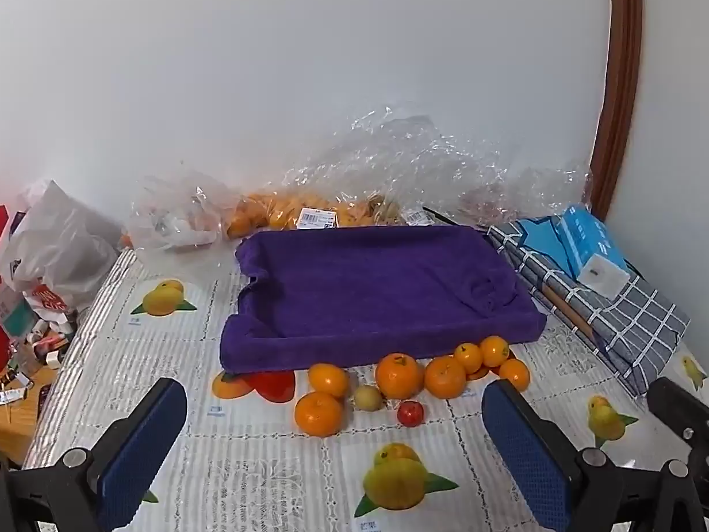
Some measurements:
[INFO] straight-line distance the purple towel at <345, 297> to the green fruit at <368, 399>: 15.4 cm
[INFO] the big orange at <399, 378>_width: 4.3 cm
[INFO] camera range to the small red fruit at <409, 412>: 29.0 cm
